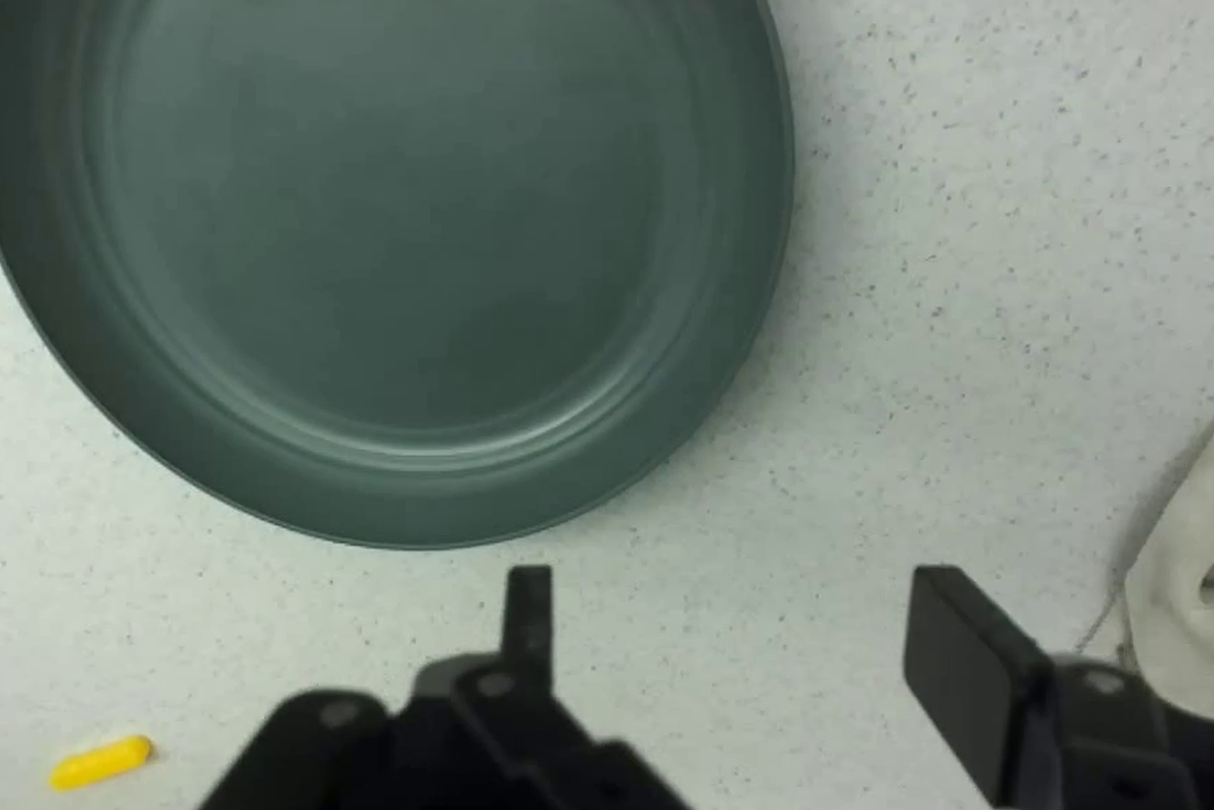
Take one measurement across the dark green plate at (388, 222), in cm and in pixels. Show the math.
True span ≈ 25.0 cm
Edges: (10, 273), (775, 273)
Apparent span = 775 − 10 = 765 px
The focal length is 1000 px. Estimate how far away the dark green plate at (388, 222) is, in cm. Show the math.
Depth = focal length × true span / apparent span = 1000 × 25.0 / 765 = 32.7 cm
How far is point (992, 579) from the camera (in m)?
0.387
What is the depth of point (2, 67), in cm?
30.5
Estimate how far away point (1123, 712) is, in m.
0.116
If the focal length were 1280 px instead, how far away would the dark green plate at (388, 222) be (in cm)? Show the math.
Depth = focal length × true span / apparent span = 1280 × 25.0 / 765 = 41.8 cm
